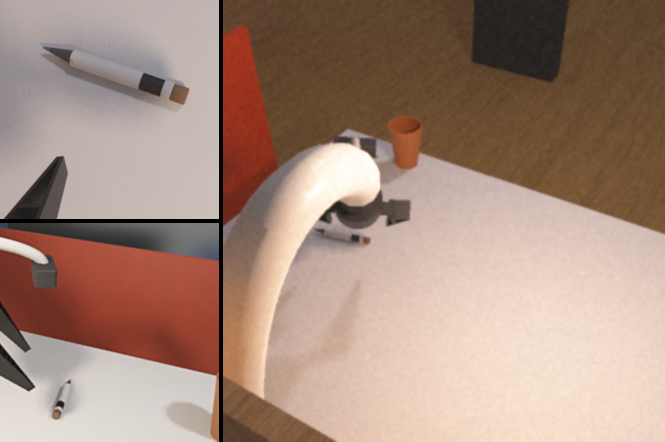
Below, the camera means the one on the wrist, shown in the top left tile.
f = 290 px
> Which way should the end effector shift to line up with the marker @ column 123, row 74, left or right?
The answer is left.
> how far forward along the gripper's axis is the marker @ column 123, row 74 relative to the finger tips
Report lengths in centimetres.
The marker @ column 123, row 74 is 9.8cm ahead.
